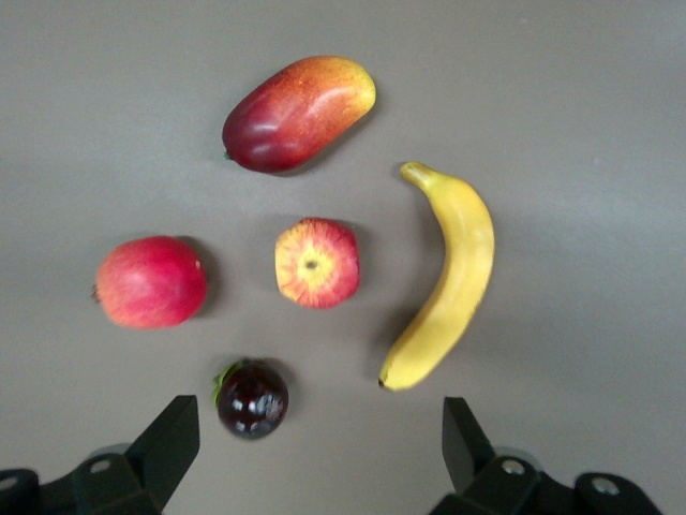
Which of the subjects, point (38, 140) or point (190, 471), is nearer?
point (38, 140)

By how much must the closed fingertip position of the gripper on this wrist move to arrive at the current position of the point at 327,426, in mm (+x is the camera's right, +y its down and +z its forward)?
(-7, 91, 221)

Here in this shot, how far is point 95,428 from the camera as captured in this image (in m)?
0.391

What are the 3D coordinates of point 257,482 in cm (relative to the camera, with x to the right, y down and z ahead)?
(-8.5, 21.1, 39.5)

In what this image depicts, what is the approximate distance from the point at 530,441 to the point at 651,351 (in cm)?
13.5

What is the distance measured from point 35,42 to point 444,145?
351 mm

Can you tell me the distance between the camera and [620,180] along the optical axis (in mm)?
348

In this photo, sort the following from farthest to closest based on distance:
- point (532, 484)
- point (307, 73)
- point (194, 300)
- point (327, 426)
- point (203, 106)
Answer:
point (327, 426)
point (203, 106)
point (194, 300)
point (307, 73)
point (532, 484)

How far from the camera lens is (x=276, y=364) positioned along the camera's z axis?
0.378m

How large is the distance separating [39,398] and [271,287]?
0.813 feet

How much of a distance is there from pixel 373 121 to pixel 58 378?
0.370 metres

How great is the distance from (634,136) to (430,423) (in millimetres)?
303

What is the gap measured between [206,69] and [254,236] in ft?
0.473

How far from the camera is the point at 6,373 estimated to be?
1.262 feet

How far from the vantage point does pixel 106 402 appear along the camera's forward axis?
15.23 inches

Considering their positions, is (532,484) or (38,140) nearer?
(532,484)

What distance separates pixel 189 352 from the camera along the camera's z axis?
0.378 meters

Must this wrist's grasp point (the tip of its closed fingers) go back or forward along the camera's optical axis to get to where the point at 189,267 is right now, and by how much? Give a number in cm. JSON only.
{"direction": "forward", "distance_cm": 15.6}

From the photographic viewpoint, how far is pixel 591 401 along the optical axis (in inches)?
14.79

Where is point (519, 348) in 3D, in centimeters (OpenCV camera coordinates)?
(15.5, 7.7, 37.1)

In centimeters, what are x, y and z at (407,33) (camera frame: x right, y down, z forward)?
(5.0, -18.6, 33.6)

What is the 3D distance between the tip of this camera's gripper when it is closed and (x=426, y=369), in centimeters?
19.3

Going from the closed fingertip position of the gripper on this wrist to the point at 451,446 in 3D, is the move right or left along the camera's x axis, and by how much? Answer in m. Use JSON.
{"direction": "right", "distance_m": 0.046}

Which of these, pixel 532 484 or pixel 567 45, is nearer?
pixel 532 484

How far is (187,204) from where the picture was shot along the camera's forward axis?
360 millimetres

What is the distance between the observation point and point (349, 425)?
38.5 centimetres

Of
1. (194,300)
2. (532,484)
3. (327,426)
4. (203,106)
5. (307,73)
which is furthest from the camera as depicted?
(327,426)
